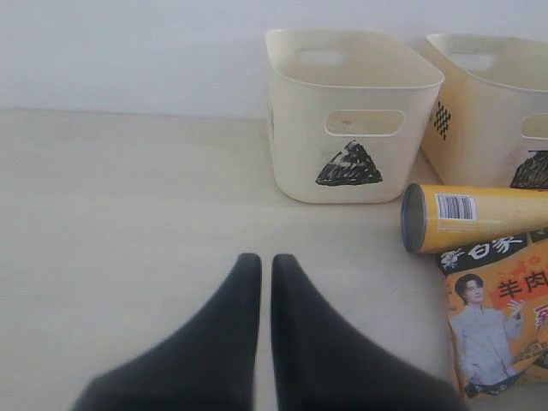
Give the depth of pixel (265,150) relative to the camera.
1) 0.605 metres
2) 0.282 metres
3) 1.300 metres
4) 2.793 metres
1
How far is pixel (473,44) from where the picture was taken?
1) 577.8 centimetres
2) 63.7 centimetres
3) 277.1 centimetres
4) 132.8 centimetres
2
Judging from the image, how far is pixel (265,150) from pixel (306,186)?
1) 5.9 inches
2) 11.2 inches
1
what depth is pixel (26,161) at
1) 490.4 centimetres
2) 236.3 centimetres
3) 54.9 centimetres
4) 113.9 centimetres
3
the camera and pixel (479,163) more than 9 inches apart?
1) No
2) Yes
2
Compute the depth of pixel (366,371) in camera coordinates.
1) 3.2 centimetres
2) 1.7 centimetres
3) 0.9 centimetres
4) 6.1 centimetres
4
